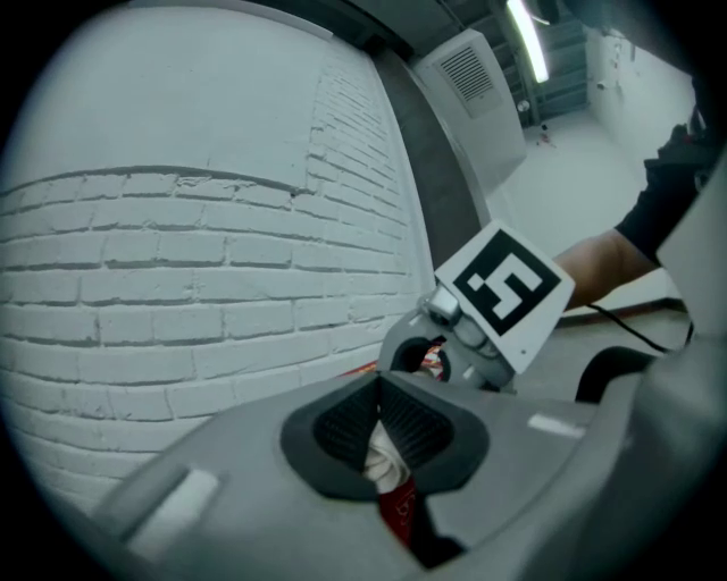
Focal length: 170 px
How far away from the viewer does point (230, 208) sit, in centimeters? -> I'd say 25.3 cm.
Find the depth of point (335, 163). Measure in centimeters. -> About 43.6 cm from the camera.
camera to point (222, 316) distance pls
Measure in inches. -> I'd estimate 9.1 in.
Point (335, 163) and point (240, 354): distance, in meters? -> roughly 0.533 m
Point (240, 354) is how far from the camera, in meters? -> About 0.240 m from the camera.
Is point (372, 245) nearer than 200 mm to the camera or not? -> no
